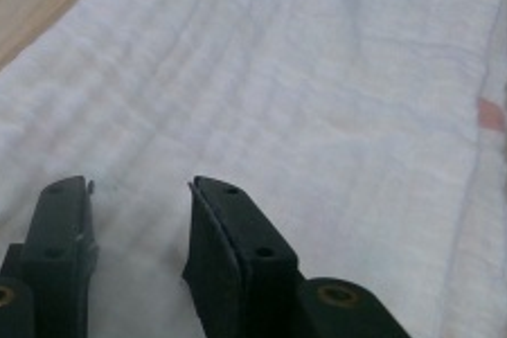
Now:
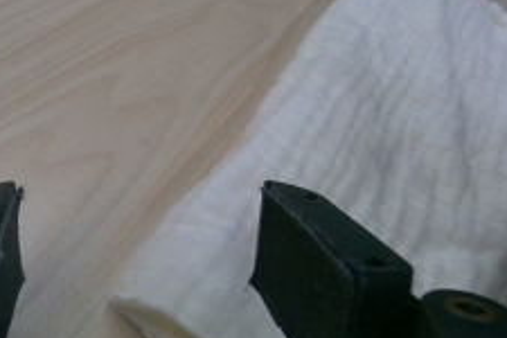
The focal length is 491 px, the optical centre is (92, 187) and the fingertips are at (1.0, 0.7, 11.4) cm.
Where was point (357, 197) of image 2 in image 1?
[211, 79]
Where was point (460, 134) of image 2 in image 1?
out of view
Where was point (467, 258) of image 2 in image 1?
[349, 141]
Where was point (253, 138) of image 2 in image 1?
[65, 15]
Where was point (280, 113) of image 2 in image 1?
out of view
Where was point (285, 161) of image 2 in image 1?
[104, 40]
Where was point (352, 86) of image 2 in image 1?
out of view
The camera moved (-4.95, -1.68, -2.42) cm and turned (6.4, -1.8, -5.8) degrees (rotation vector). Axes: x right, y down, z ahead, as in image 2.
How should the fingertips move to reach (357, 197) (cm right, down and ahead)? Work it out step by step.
Match in image 1: (211, 79)
Lens distortion: small
Corrected for the turn = (211, 79) rotated by (-6.4, 1.8, 5.8) degrees = (233, 148)
Parallax in x = 233 − 357 = -124 px
Pixels from centre = 233 − 92 = 141 px
Depth = (focal length × move right − pixels from centre × move ahead) ÷ parallax = (491 × (-4.95) − 141 × (-2.42)) ÷ (-124) = (-2430.45 − (-341.22)) ÷ (-124) = -2089.23 ÷ (-124) = 16.8 cm
Right of the camera = (x − centre x) × depth ÷ focal length = (357 − 92) × 16.8 ÷ 491 = 9.1 cm
Down from the camera = (y − centre y) × depth ÷ focal length = (197 − 187) × 16.8 ÷ 491 = 0.3 cm
Offset = (right, down, depth) − fingertips = (9.1, 0.3, 16.8) − (1.0, 0.7, 11.4) = (8.1, -0.4, 5.4) cm
Between the fingers? no
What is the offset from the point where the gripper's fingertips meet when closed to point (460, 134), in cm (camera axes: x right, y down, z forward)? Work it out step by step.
Match in image 1: out of view, so can't triangulate
Depth by eye ≈ 20.4 cm
Right of the camera ≈ 15.5 cm
Down from the camera ≈ -2.3 cm
Offset = (right, down, depth) − fingertips = (15.5, -2.3, 20.4) − (1.0, 0.7, 11.4) = (14.5, -3.0, 9.0) cm
Between the fingers? no
